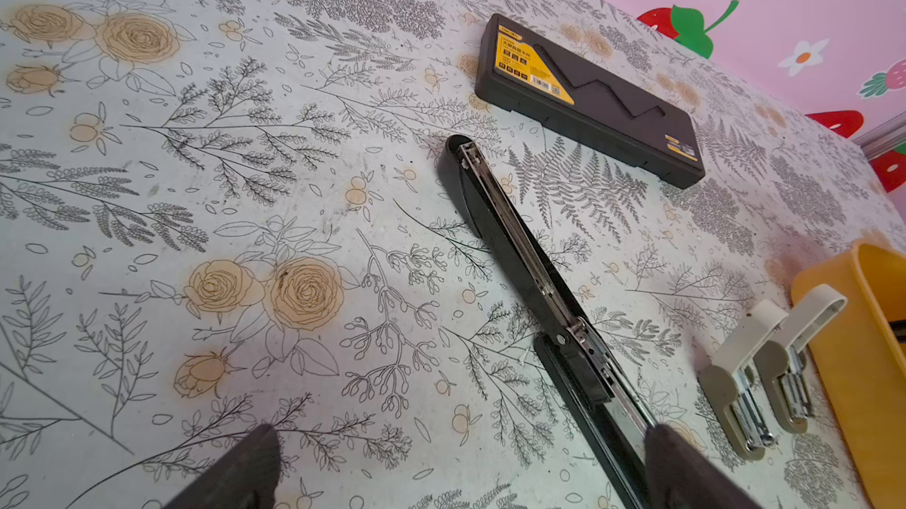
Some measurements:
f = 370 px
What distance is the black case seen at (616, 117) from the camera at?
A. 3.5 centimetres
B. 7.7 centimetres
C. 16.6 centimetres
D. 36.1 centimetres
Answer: D
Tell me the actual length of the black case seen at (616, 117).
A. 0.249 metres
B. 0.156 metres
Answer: A
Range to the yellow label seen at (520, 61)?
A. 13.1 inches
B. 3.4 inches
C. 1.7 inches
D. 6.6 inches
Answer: A
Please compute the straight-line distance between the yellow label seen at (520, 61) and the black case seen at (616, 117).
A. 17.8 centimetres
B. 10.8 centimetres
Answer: B
